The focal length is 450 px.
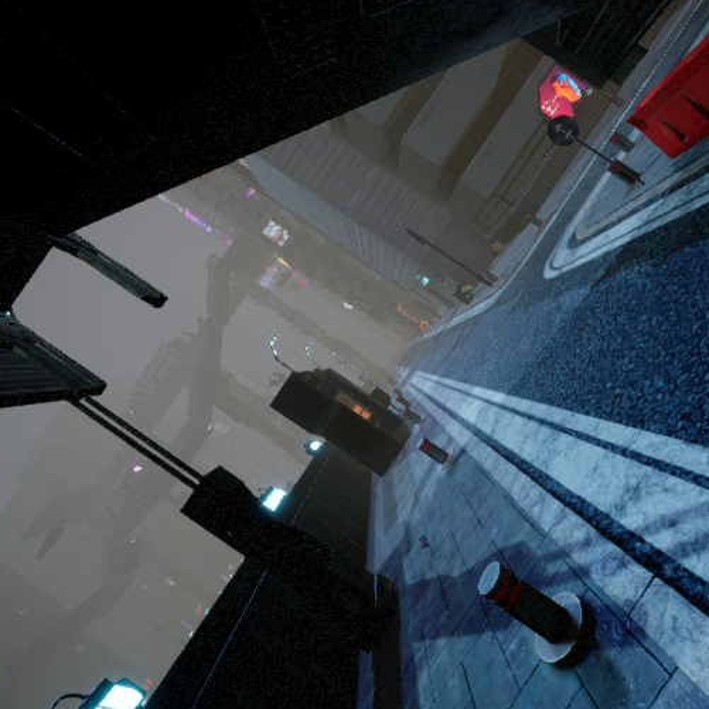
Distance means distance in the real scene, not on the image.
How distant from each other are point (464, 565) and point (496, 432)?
2301 mm

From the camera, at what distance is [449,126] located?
62.2 feet

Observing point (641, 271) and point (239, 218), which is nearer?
point (641, 271)

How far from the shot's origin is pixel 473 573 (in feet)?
15.1

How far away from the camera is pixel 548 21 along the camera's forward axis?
14.3 feet

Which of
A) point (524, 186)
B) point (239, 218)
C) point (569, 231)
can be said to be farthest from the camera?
point (239, 218)

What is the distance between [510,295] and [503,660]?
418 inches

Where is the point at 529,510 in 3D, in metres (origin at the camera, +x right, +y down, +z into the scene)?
(1.68, 1.48, 4.27)

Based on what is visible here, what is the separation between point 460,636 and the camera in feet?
13.4

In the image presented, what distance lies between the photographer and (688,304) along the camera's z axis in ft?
12.9

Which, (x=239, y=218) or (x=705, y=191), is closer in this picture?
(x=705, y=191)

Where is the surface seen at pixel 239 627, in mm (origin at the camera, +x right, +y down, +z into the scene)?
(-1288, 3105, 5266)

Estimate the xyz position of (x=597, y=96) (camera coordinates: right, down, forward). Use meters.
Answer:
(10.35, -10.92, 18.58)

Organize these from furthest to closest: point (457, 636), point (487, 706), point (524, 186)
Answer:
1. point (524, 186)
2. point (457, 636)
3. point (487, 706)

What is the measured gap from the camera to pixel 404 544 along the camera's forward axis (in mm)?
7372

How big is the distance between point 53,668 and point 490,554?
78978mm

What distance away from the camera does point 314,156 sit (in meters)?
23.3

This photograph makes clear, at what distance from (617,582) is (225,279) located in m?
65.9

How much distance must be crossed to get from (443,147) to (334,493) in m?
15.0

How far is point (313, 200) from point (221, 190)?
2473cm

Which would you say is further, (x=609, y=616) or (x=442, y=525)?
(x=442, y=525)

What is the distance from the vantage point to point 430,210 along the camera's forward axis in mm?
22939

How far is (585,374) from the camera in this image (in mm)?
5020
